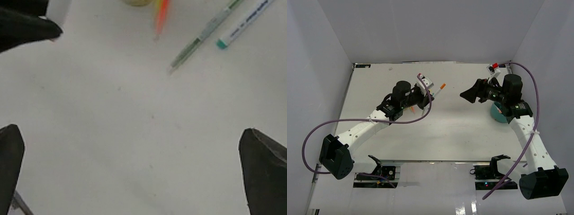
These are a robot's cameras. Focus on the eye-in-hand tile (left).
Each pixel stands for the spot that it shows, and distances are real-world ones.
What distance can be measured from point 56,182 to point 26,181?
0.06 metres

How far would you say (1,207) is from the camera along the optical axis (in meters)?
0.13

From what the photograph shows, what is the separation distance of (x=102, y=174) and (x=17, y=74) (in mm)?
246

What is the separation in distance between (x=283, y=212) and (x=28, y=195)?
51.2 centimetres

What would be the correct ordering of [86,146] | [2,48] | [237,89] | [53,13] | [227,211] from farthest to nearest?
1. [86,146]
2. [237,89]
3. [227,211]
4. [2,48]
5. [53,13]

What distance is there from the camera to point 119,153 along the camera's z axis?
0.51 m

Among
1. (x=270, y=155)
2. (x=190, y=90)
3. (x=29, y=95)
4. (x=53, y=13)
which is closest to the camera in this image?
(x=270, y=155)

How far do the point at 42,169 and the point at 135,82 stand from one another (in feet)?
0.58

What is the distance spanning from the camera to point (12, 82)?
2.154 feet

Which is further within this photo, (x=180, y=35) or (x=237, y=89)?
(x=180, y=35)

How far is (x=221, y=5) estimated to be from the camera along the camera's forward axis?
479 mm

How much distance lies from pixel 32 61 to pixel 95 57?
0.13 meters

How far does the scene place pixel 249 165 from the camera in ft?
0.46

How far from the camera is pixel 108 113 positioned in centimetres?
53.1

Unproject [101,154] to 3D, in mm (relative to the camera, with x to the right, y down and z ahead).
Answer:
(-53, 57, 520)

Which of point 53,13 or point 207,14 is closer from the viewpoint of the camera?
point 53,13

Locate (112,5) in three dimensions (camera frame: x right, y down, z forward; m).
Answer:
(-0.043, -0.143, 0.578)

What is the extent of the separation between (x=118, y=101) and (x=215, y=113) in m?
0.14

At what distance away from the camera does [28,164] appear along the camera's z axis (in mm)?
581

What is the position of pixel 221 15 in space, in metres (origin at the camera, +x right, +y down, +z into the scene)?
(0.089, -0.105, 0.467)

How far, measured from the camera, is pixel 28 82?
0.64 metres

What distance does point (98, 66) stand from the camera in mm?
563
